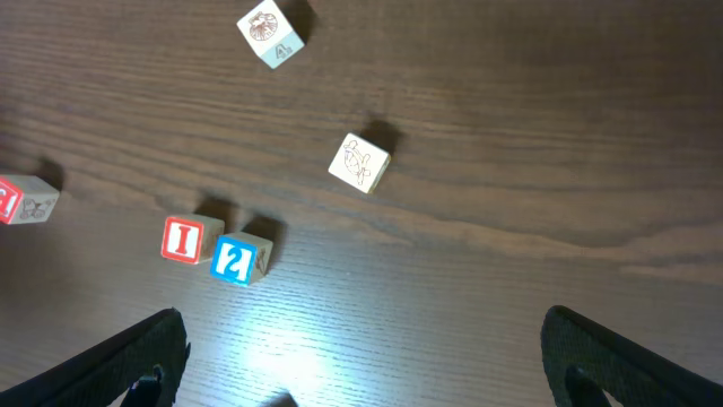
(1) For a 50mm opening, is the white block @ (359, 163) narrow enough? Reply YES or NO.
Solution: YES
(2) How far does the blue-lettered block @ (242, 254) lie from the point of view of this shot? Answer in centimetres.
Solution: About 25.3cm.
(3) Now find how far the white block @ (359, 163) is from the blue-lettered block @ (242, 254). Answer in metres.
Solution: I get 0.103m.
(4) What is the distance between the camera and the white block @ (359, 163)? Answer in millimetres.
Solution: Close to 239mm.
